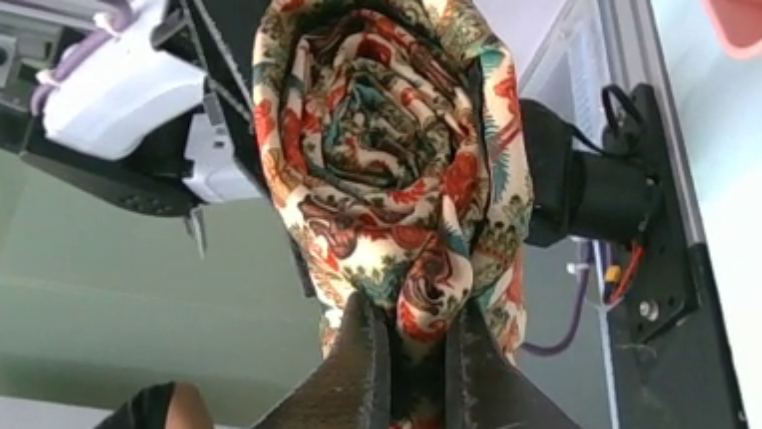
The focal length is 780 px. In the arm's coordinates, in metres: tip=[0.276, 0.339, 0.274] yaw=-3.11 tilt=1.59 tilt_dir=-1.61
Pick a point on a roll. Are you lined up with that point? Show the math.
Roll: at (387, 138)
Spot straight below the gripper: right of the image
Offset right in the image ≈ 0.022 m, after correcting for the viewing angle (in raw pixels, the point is left of the landing spot)
Offset up in the image ≈ 0.017 m
Image right, in the arm's axes = (cos(yaw), sin(yaw)) = (cos(-3.11), sin(-3.11)) = (-1.000, -0.032)
Image up, in the arm's axes = (-sin(yaw), cos(yaw)) = (0.032, -1.000)
Move = offset right * image right + offset up * image up = 0.022 * (-1.000, -0.032) + 0.017 * (0.032, -1.000) = (-0.021, -0.018) m
Goal = tip + move = (0.276, 0.339) + (-0.021, -0.018) = (0.255, 0.321) m
Length of the move = sqrt((-0.021)^2 + (-0.018)^2) = 0.028 m
Lined up (within 0.02 m)? 0.028 >= 0.02, so no
